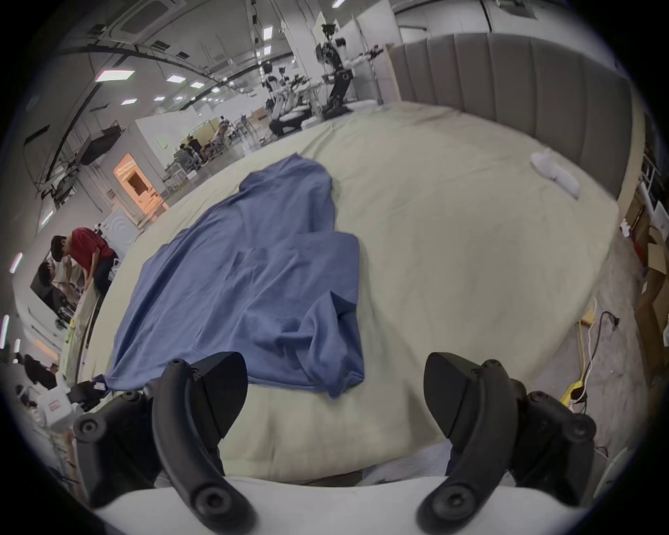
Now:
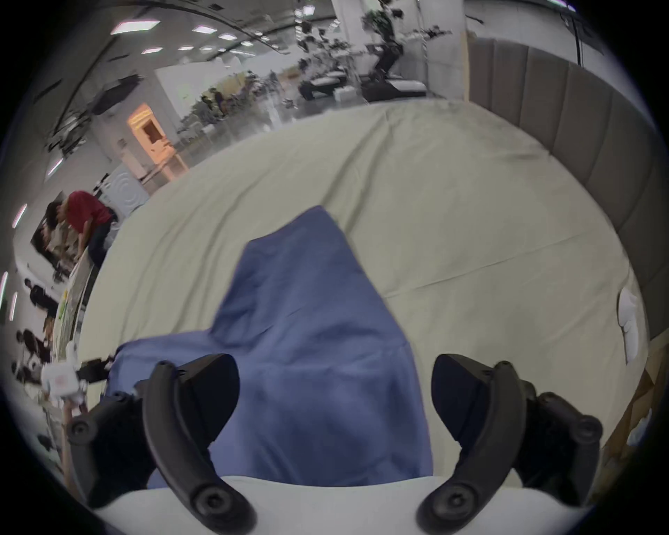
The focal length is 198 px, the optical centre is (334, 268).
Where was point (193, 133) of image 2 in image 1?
[178, 181]
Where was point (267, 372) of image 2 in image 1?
[257, 233]
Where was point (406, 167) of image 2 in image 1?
[341, 143]
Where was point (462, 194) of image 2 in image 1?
[374, 144]
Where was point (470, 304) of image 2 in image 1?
[374, 176]
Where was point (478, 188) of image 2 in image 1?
[386, 139]
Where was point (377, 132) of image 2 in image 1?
[326, 134]
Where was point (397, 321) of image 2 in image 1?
[330, 191]
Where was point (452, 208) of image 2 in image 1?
[365, 150]
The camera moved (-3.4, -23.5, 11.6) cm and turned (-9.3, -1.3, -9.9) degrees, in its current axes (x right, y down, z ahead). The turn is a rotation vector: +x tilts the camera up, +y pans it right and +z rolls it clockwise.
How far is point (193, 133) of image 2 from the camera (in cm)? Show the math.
Match in image 1: (178, 181)
Lens distortion: too large to triangulate
Estimated depth ≈ 395.3 cm
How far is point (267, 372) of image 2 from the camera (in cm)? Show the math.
Match in image 1: (257, 233)
Lens distortion: too large to triangulate
Estimated depth ≈ 18.2 cm
